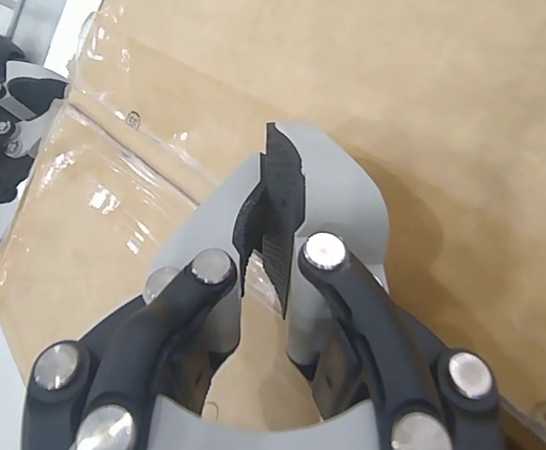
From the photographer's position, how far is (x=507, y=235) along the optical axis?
13.3 centimetres

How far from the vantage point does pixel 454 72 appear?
0.481 ft

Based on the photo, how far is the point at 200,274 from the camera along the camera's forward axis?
10.0 centimetres

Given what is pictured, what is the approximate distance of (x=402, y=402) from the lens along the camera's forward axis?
0.079 metres

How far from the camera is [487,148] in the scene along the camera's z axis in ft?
0.455

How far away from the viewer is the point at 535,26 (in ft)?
0.444

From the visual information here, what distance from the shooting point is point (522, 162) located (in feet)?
0.435

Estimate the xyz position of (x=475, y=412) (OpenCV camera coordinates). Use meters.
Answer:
(0.037, 0.035, 0.081)

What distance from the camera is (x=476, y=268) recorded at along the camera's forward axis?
5.47 inches

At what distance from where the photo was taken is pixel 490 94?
13.9 centimetres
